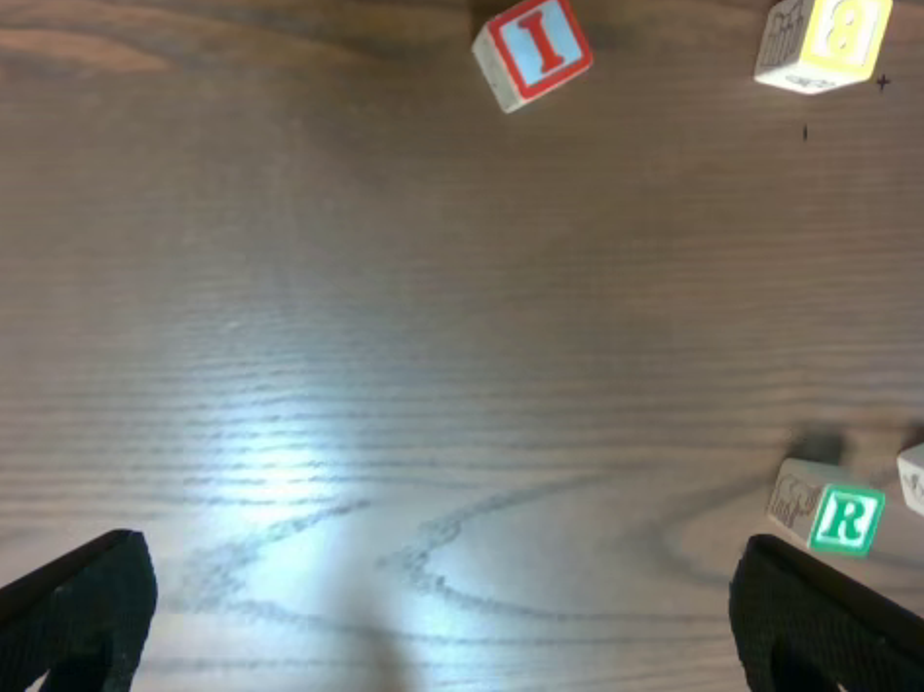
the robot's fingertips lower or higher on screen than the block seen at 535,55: lower
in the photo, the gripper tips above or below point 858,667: above
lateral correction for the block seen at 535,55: right
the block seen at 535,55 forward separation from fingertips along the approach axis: 170 mm
